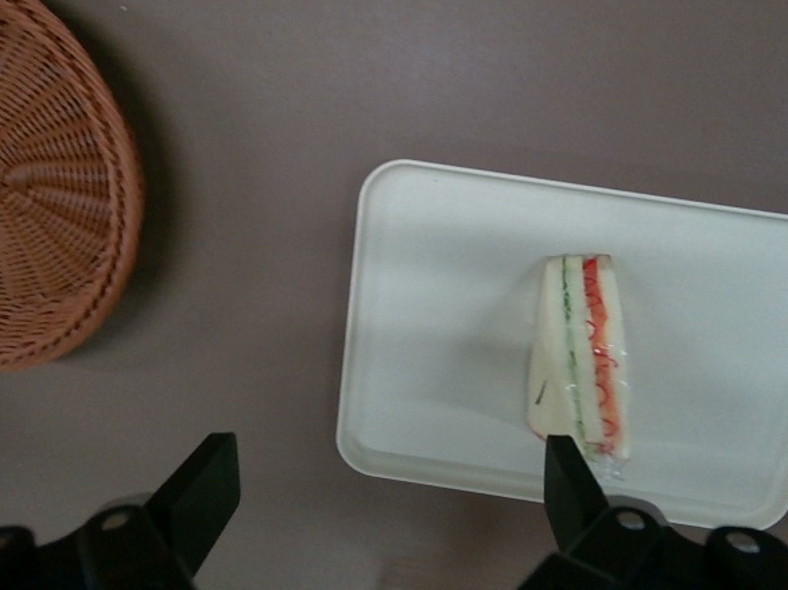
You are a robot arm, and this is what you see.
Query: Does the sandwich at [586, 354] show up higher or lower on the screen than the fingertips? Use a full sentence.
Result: In the photo, the sandwich at [586, 354] appears higher than the fingertips.
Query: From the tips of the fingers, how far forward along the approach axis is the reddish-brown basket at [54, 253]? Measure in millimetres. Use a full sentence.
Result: Looking down the gripper's axis, the fingertips are behind the reddish-brown basket at [54, 253] by 252 mm.
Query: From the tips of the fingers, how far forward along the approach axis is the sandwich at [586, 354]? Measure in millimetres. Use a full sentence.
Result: Looking down the gripper's axis, the fingertips are behind the sandwich at [586, 354] by 181 mm.
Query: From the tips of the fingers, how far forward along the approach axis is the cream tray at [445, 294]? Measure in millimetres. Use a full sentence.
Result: Looking down the gripper's axis, the fingertips are behind the cream tray at [445, 294] by 247 mm.
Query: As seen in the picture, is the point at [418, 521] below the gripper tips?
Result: Yes.
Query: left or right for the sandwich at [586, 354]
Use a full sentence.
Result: The sandwich at [586, 354] lies to the gripper's right.
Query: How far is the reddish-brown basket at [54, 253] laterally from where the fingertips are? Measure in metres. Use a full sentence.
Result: Laterally, the reddish-brown basket at [54, 253] lies away from the gripper tips by 0.284 m left.
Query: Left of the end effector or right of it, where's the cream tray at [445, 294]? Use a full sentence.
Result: From the hand's current position, the cream tray at [445, 294] is to the right.
